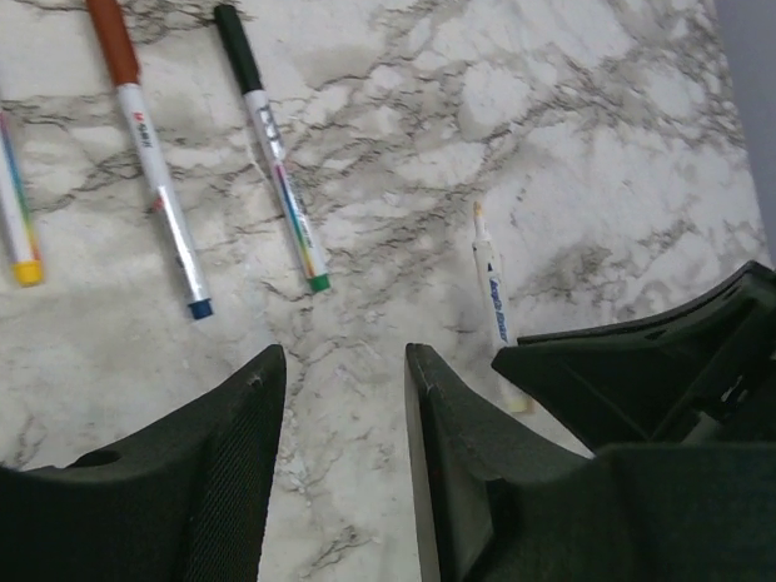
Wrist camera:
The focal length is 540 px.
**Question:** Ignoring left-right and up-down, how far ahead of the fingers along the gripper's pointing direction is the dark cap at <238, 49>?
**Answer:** 16.7 centimetres ahead.

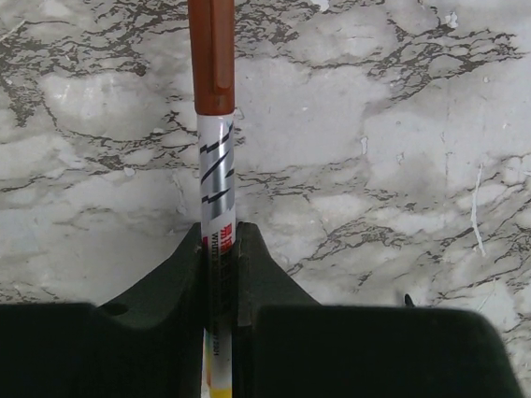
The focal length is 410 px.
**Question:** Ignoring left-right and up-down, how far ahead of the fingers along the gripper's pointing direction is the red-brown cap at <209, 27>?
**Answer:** 1.0 centimetres ahead.

